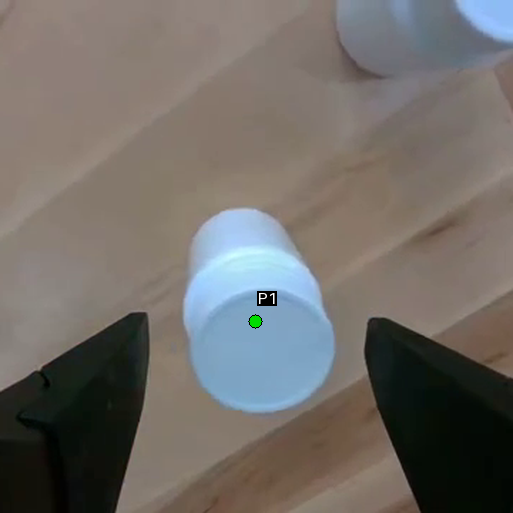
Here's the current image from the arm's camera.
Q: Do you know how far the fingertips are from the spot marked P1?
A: Roughly 5 mm.
